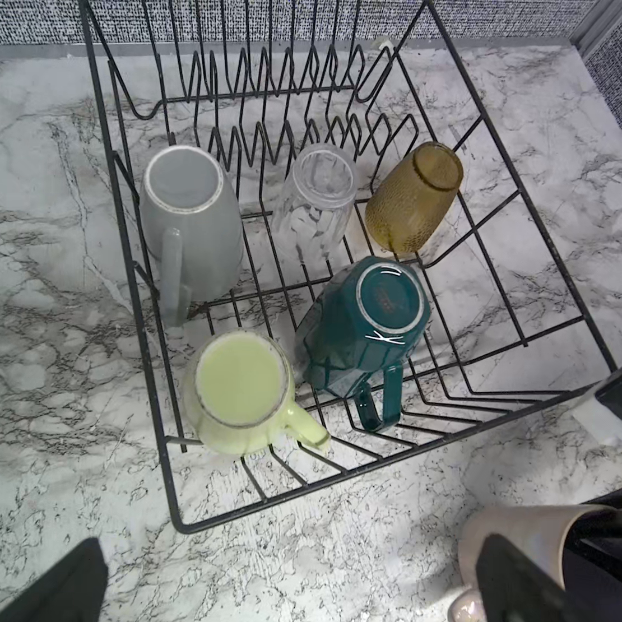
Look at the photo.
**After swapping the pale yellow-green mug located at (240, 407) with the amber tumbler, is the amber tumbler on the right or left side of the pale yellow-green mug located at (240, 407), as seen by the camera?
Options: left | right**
left

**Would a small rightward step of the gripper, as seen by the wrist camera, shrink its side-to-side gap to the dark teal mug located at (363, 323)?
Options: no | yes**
yes

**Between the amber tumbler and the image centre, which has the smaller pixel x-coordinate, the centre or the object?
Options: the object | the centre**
the centre

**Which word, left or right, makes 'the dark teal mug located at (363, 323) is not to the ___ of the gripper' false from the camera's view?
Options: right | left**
right

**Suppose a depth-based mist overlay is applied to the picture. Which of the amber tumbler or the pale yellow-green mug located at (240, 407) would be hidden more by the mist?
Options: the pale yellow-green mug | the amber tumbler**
the amber tumbler

